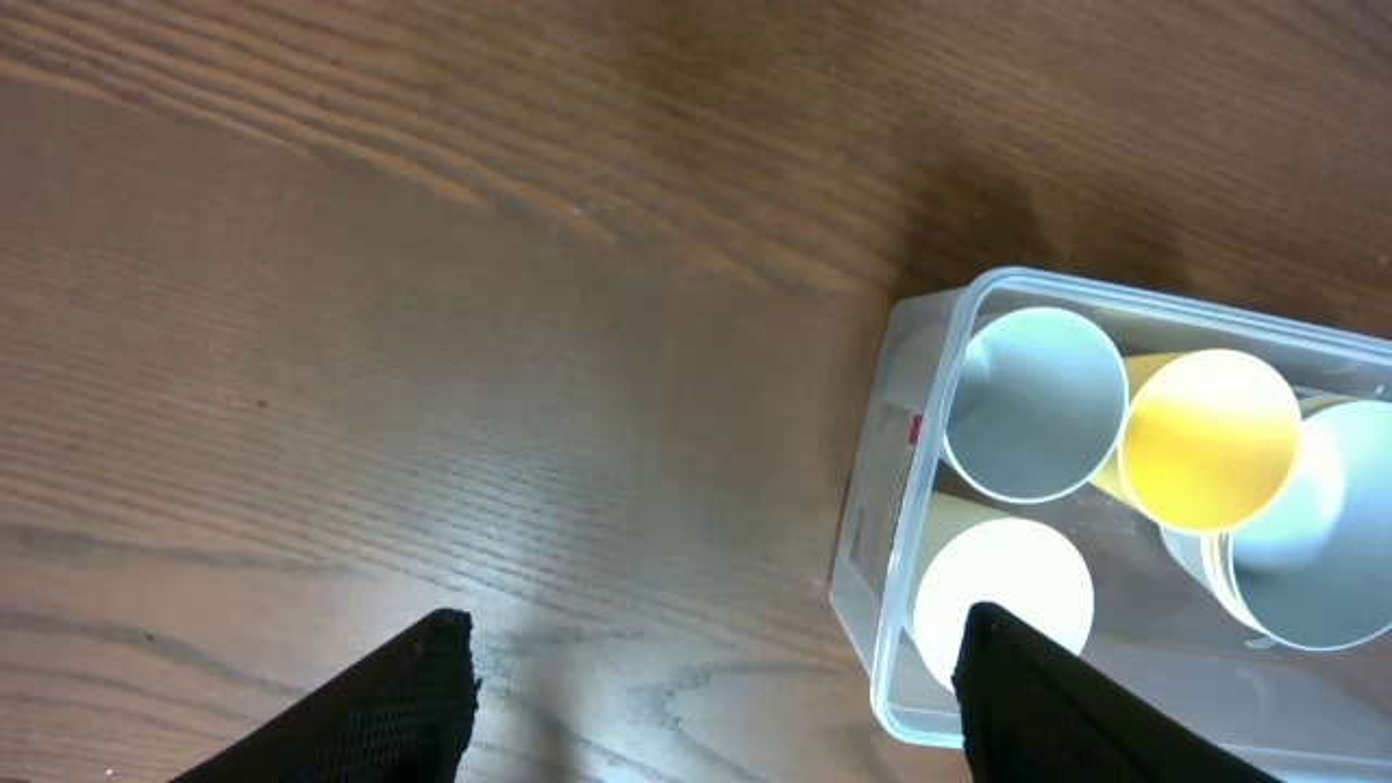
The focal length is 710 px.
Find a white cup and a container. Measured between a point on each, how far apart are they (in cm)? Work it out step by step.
White cup: at (1036, 416), depth ≈ 31.3 cm
Container: at (1277, 703), depth ≈ 41.4 cm
Gap across the image ≈ 25.9 cm
Depth gap = 41.4 − 31.3 = 10.1 cm
Total distance = √(gap across the image² + depth gap²) = √(25.9² + 10.1²) = 27.8 cm
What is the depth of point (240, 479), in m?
0.32
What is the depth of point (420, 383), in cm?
32.7
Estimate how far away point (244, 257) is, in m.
0.31
